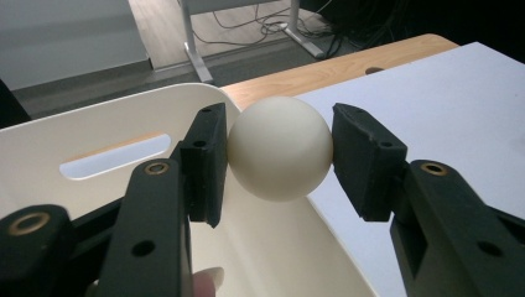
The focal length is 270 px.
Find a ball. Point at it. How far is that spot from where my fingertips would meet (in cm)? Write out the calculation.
Where the fingertips would meet: at (274, 136), depth ≈ 10.8 cm
Ball: at (280, 147), depth ≈ 10.5 cm
Forward = object depth - fingertip depth = 10.5 - 10.8 = -0.3 cm
Right of the fingertips ≈ 0.2 cm
Down from the fingertips ≈ 0.4 cm
Distance = sqrt(forward^2 + right^2 + down^2) = sqrt((-0.3)^2 + 0.2^2 + 0.4^2) = 0.5 cm
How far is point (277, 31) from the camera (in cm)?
218.9
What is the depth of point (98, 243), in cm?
6.7
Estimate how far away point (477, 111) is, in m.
0.42
